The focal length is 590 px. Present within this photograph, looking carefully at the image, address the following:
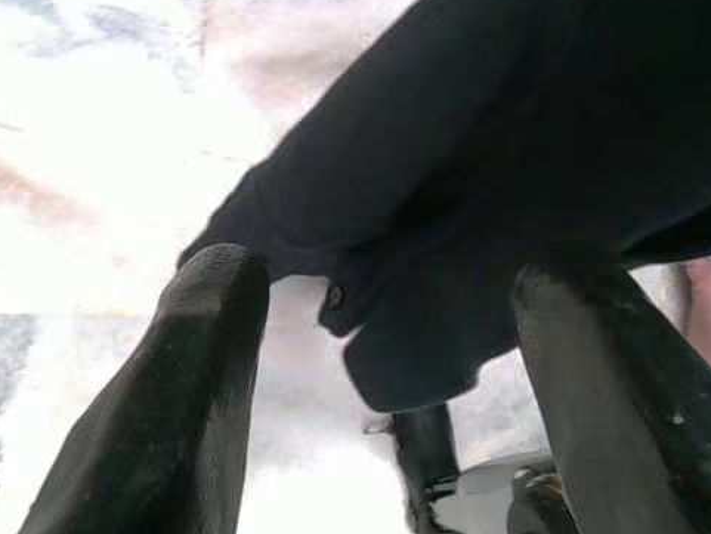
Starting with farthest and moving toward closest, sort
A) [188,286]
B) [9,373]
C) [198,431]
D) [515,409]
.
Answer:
1. [515,409]
2. [9,373]
3. [188,286]
4. [198,431]

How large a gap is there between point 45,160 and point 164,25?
19.9cm

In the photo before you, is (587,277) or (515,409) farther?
(515,409)

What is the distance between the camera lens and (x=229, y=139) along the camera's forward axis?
2.201 ft

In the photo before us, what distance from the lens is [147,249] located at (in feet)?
2.13

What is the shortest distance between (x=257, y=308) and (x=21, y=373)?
24.30 inches

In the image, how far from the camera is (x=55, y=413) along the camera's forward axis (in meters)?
0.61

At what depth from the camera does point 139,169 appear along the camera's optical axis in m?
0.65

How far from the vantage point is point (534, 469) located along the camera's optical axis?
41.7cm

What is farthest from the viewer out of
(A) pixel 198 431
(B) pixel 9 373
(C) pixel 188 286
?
(B) pixel 9 373

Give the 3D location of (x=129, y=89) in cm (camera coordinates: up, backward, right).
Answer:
(19.7, -64.6, -25.1)

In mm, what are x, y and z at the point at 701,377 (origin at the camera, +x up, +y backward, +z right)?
(-12, -66, 38)

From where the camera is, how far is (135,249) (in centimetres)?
64.6

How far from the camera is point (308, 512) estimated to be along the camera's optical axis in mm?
656

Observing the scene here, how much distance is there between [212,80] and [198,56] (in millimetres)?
31

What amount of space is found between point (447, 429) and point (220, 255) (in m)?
0.60

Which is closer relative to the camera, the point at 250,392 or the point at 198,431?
the point at 198,431

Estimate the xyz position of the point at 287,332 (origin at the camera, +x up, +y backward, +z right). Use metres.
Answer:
(-0.072, -0.667, -0.076)

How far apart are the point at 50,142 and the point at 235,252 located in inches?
24.79

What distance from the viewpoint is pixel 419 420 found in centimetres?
64.7

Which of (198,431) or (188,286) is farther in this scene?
(188,286)

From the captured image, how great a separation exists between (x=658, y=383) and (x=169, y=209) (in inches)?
25.21

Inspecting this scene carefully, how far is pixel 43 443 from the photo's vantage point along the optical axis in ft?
1.98
